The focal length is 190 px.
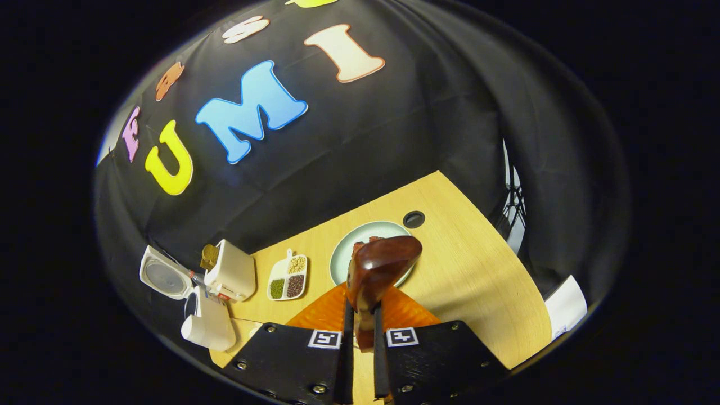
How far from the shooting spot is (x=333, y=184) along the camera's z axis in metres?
0.580

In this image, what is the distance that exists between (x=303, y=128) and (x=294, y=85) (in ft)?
0.530

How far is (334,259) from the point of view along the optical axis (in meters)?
0.404

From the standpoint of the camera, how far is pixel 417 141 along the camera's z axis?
52.0 cm

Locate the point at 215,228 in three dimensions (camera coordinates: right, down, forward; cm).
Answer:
(-62.7, 10.6, 58.7)

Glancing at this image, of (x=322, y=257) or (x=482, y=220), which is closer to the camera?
(x=482, y=220)

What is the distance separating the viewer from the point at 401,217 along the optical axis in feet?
1.413

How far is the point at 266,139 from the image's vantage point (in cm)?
45.6

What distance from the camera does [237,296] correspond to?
385 mm

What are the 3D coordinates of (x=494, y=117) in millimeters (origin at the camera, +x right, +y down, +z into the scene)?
(466, -353, 421)

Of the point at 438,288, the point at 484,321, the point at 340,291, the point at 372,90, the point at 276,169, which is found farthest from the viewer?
the point at 276,169

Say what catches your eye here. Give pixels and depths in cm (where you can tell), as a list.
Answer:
- wooden spoon (379,267): 7.2 cm
- plate (349,247)

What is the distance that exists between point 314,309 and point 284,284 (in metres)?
0.401

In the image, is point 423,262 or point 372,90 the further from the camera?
point 372,90

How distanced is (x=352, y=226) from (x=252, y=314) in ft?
1.482

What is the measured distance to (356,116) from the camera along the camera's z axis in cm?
46.0

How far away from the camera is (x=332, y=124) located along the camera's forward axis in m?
0.466

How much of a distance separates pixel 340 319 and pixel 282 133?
1.765 feet
